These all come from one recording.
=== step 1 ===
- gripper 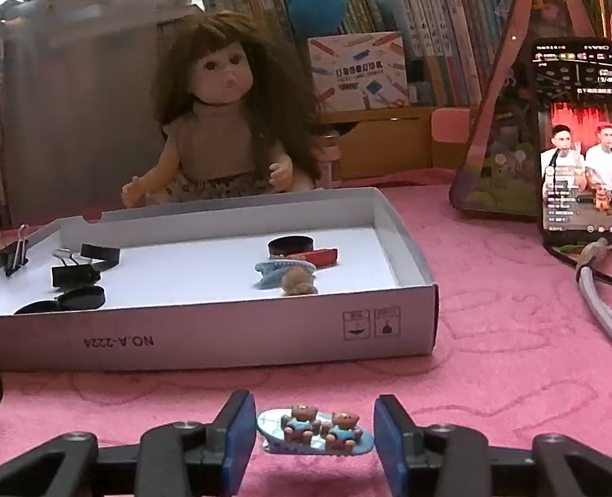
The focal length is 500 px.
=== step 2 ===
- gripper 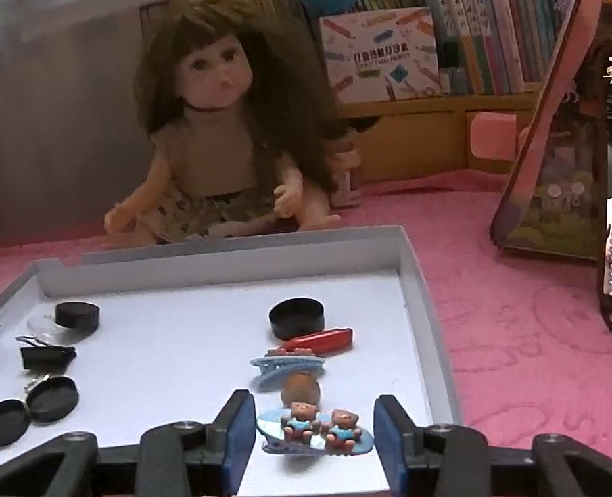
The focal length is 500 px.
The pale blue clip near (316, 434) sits 5.4 inches from the camera.
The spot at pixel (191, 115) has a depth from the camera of 17.3 inches.
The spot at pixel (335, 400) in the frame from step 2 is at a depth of 9.8 inches.
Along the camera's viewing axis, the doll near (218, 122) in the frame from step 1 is 20.7 inches out.
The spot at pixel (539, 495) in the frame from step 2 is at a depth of 2.8 inches.
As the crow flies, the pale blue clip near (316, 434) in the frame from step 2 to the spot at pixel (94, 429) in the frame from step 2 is 6.5 inches.
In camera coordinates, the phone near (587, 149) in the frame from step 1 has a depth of 13.7 inches.
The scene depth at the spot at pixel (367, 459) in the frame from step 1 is 6.7 inches.
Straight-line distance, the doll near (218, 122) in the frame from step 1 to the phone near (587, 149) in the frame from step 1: 14.3 inches.
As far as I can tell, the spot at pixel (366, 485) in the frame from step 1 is 6.2 inches from the camera.
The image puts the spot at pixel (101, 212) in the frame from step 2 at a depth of 21.1 inches.
